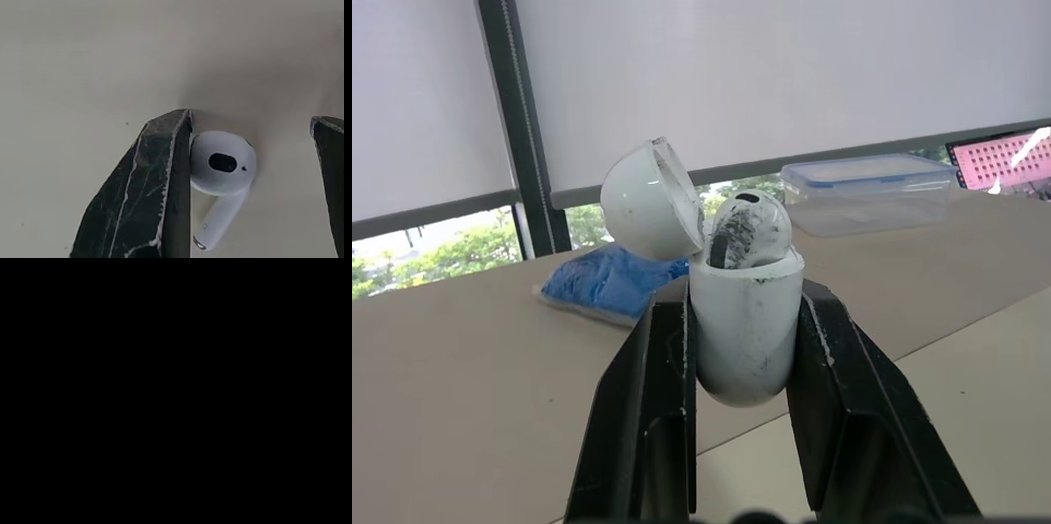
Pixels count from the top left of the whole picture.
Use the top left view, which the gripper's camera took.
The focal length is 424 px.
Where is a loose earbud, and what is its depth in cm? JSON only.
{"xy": [217, 177], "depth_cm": 9.7}
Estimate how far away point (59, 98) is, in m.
0.106
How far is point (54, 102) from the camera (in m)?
0.106
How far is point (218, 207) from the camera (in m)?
0.107
